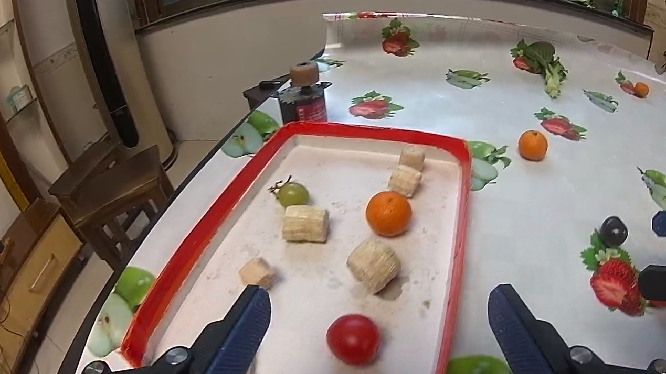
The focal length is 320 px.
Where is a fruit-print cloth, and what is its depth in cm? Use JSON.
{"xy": [442, 75], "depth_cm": 53.1}
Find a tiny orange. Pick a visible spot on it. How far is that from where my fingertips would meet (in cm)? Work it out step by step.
Where the fingertips would meet: pixel (377, 286), depth ≈ 13.1 cm
Tiny orange: pixel (387, 211), depth ≈ 24.7 cm
Forward = object depth - fingertip depth = 24.7 - 13.1 = 11.6 cm
Right of the fingertips ≈ 0.7 cm
Down from the fingertips ≈ -2.7 cm
Total distance = sqrt(forward^2 + right^2 + down^2) = sqrt(11.6^2 + 0.7^2 + (-2.7)^2) = 11.9 cm
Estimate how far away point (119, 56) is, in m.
1.193
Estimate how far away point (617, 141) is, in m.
0.372
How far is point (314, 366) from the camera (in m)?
0.183
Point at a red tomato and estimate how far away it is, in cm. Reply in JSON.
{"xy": [352, 337], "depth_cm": 17.2}
